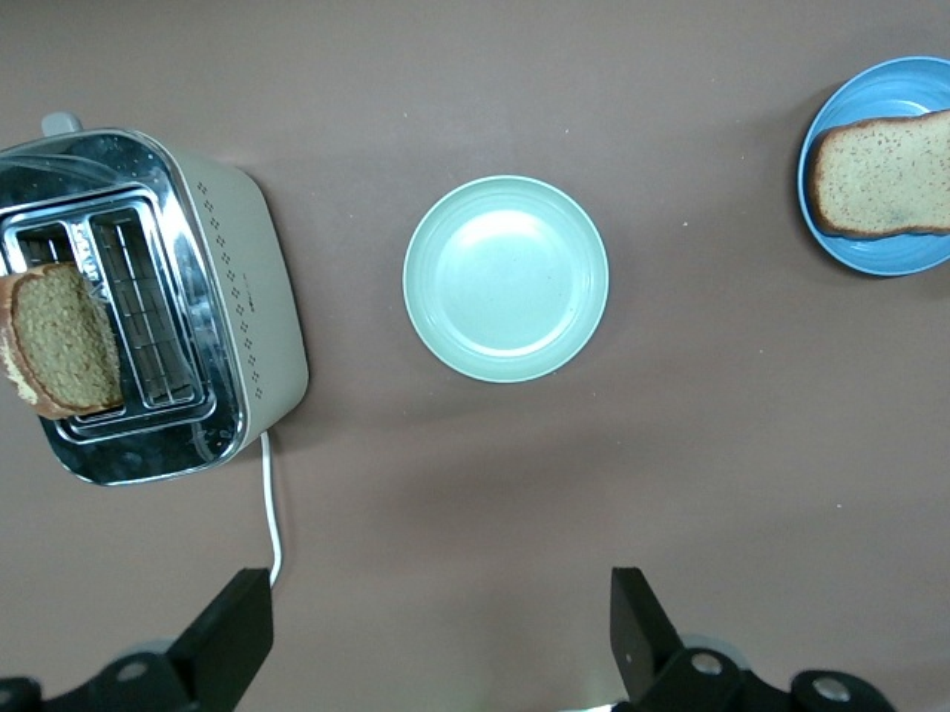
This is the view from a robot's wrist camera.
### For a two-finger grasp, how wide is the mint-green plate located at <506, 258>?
~7.8 in

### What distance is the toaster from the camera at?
~15.5 in

